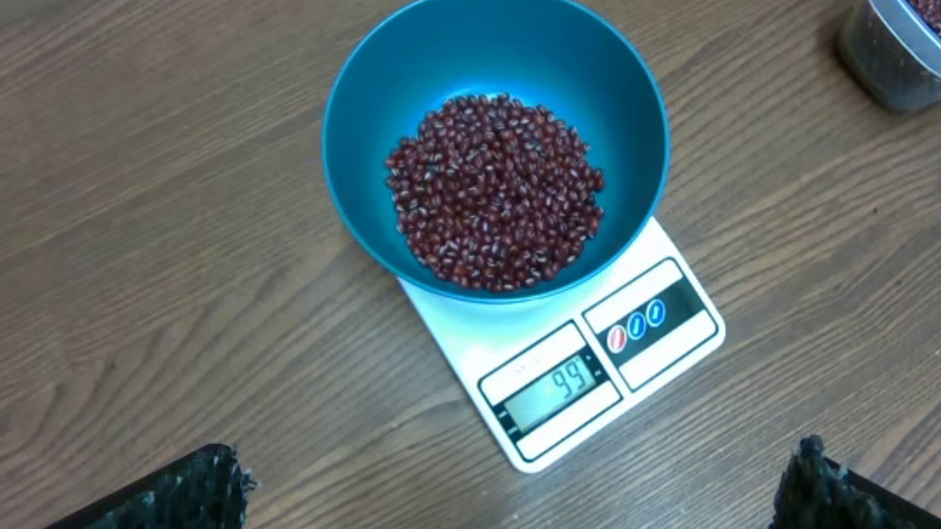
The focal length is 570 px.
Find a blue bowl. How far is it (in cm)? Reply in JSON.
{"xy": [489, 40], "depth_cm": 31.9}
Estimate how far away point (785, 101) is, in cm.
40.2
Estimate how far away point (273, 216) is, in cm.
36.4
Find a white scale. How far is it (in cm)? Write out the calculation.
Pixel: (562, 357)
Opposite edges: (462, 382), (676, 252)
Apparent span = sqrt((676 - 462)^2 + (382 - 252)^2) = 250 px
Real span: about 15.1 cm
Depth = focal length * real span / apparent span = 570 * 15.1 / 250 = 34.4 cm
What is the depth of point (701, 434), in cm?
34.2
